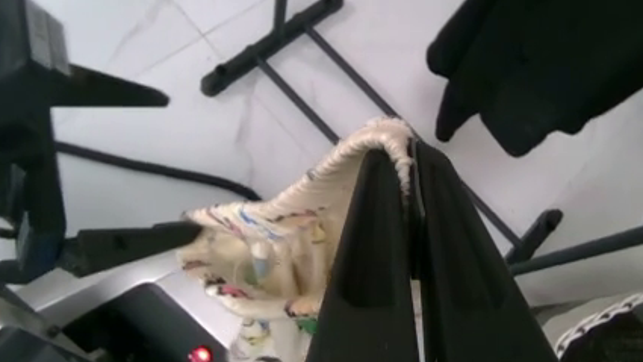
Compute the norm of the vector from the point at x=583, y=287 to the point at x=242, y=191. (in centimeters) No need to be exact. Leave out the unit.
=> 79
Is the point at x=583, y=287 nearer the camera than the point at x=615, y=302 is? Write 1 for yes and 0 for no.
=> 0
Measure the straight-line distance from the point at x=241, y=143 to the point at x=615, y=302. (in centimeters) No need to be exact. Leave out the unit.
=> 74
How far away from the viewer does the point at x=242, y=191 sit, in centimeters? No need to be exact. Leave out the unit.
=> 101
